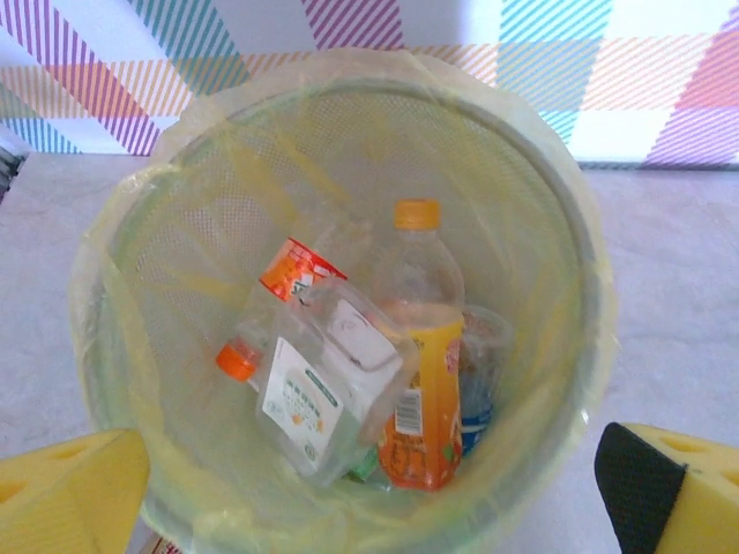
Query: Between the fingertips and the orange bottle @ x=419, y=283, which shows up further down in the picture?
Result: the fingertips
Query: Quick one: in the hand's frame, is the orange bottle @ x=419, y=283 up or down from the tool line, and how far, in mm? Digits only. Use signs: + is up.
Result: -64
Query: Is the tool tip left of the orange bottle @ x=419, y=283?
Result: yes
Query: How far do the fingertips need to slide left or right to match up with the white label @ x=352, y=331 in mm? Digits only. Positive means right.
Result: -9
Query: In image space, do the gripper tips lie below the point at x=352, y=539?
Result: no
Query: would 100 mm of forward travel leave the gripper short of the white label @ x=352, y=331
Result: yes
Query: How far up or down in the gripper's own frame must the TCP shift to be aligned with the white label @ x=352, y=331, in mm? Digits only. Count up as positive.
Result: -75
